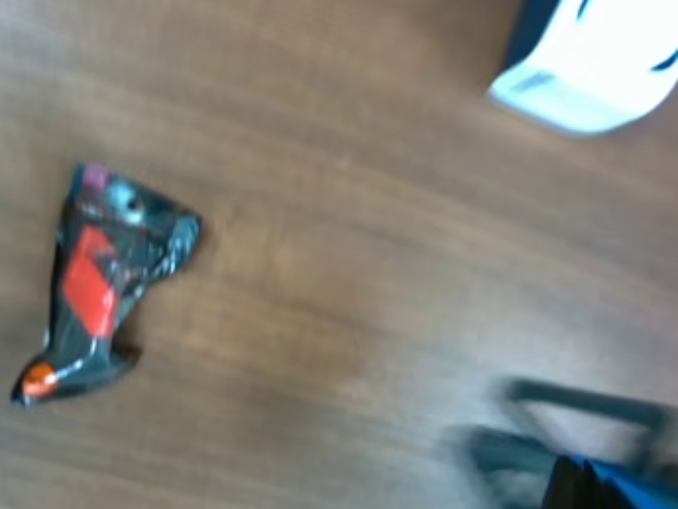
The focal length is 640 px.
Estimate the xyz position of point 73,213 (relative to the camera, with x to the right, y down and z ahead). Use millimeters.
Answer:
(-153, -24, 349)

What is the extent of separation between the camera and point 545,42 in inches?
15.49

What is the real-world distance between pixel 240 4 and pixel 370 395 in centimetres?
26.1

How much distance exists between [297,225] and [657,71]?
22.9 centimetres

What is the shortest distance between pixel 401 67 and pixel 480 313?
171mm

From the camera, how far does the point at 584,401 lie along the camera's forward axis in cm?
35.8

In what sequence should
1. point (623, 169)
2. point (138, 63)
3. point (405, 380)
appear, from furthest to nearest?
point (623, 169) → point (405, 380) → point (138, 63)

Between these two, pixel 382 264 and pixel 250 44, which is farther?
pixel 382 264

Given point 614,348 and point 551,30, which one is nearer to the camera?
point 551,30

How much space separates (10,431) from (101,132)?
18.5 centimetres

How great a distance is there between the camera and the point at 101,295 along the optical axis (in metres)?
0.339

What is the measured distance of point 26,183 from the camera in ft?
1.142

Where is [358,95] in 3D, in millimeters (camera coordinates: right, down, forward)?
(11, -102, 418)

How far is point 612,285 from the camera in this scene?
1.600 feet

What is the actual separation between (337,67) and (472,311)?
18.5 centimetres

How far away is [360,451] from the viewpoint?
1.393 feet

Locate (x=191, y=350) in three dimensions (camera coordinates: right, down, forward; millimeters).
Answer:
(-91, 59, 384)

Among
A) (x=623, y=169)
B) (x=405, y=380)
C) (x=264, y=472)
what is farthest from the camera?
(x=623, y=169)

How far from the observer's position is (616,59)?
1.322 feet

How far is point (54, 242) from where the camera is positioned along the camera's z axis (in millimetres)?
354

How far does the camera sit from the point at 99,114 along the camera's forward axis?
1.187 ft

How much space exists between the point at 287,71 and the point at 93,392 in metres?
0.231
